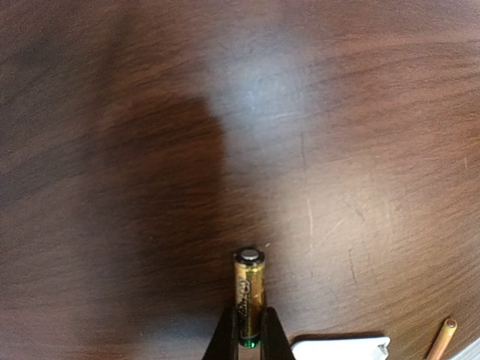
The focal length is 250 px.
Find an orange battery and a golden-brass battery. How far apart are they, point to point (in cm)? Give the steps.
Orange battery: at (442, 338), depth ≈ 11.7 cm
Golden-brass battery: at (249, 295), depth ≈ 8.5 cm
Gap in the image plane ≈ 15.2 cm
Depth gap = 11.7 - 8.5 = 3.2 cm
Total distance = sqrt(gap in the image plane^2 + depth gap^2) = sqrt(15.2^2 + 3.2^2) = 15.5 cm
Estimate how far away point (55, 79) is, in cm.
6.7
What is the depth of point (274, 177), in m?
0.09
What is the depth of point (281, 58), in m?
0.08
